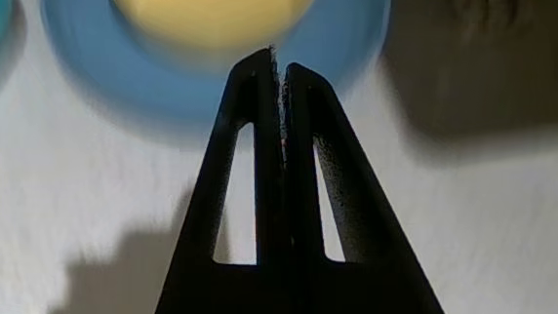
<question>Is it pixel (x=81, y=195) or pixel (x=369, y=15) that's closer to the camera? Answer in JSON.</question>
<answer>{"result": "pixel (x=81, y=195)"}</answer>
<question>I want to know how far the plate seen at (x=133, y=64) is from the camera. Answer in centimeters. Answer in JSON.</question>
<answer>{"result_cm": 32}</answer>
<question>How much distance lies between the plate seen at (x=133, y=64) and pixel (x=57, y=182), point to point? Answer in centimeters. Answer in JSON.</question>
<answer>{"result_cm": 7}</answer>
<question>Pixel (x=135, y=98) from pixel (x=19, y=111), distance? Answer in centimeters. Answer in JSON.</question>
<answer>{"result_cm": 6}</answer>
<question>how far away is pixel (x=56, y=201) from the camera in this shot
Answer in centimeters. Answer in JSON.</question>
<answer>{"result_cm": 29}</answer>
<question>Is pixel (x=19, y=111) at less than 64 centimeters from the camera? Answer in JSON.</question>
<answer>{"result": true}</answer>
